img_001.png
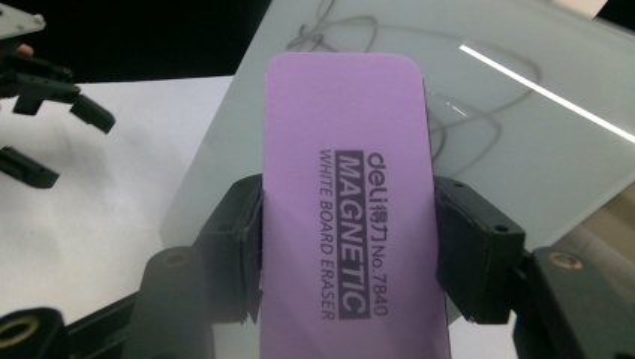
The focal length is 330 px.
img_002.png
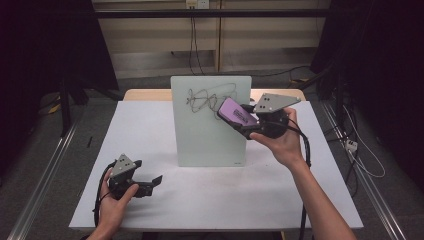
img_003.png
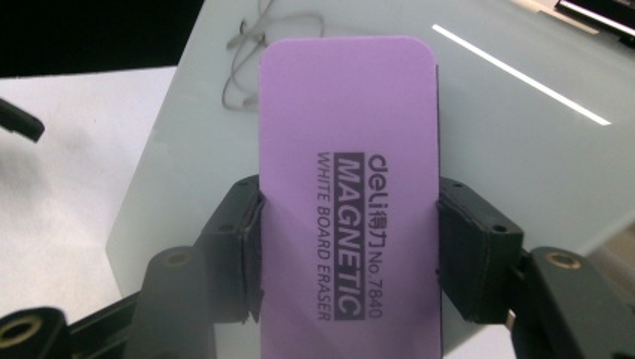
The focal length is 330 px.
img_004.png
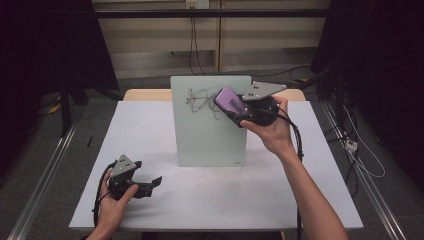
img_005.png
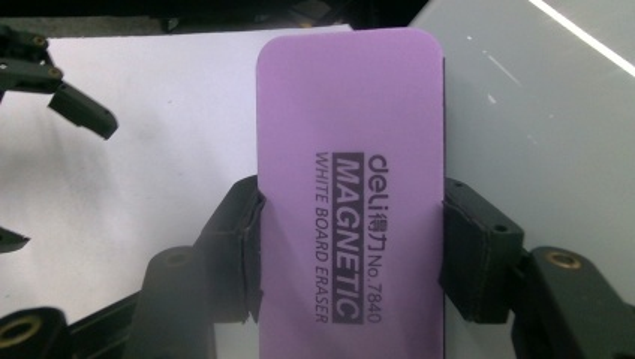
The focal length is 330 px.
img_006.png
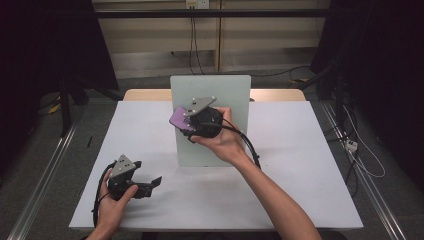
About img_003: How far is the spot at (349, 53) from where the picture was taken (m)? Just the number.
0.087
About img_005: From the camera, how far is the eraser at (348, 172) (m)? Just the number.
0.086
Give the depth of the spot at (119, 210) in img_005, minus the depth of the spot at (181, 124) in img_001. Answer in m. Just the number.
-0.196
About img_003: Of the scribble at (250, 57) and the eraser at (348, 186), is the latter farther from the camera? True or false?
false
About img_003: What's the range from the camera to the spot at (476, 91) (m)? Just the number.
0.107
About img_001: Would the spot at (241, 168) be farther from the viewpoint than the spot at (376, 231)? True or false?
true
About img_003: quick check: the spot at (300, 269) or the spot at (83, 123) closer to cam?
spot at (300, 269)
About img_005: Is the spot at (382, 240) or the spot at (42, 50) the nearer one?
spot at (382, 240)
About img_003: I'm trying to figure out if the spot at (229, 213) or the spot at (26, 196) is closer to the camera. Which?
spot at (229, 213)
